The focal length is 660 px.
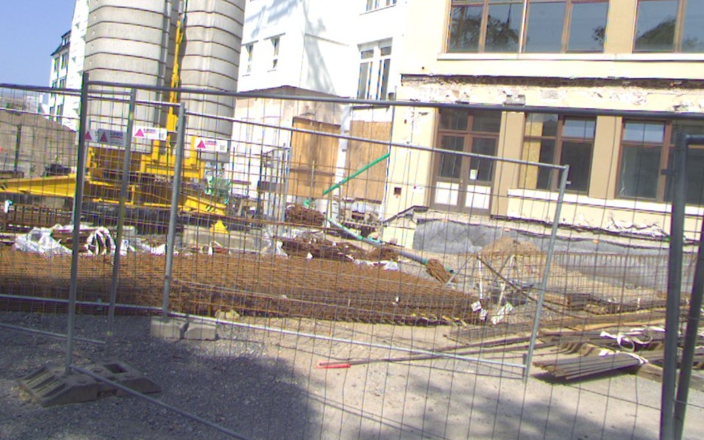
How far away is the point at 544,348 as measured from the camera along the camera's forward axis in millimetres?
7979

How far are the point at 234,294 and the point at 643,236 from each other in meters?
16.7

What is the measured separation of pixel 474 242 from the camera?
72.7ft

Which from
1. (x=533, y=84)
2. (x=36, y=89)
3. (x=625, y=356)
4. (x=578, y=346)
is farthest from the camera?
(x=533, y=84)

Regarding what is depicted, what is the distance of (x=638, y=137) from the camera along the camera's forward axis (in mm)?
24756

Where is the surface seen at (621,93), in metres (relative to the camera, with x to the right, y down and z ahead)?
(8.09, -3.68, 20.34)

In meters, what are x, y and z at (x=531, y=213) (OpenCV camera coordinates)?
(5.65, -0.20, 21.40)

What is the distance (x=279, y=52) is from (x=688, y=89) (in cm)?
2070

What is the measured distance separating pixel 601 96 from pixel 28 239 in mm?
17015

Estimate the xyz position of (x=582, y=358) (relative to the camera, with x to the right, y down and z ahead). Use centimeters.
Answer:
(260, 151, 776)

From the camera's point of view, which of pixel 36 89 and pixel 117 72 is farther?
pixel 117 72

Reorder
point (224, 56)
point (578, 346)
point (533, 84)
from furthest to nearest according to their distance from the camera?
point (533, 84), point (224, 56), point (578, 346)

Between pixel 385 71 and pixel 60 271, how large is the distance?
31664 millimetres

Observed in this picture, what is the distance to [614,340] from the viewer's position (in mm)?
8109

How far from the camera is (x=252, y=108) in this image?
37.3 m

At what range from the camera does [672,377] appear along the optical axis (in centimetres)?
710

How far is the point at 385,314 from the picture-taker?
320 inches

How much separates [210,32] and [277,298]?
8.11 m

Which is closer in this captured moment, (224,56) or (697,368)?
(697,368)

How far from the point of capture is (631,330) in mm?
9799

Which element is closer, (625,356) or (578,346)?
(625,356)

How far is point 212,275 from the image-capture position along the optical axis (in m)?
7.81

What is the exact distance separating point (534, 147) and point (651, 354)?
14.2m
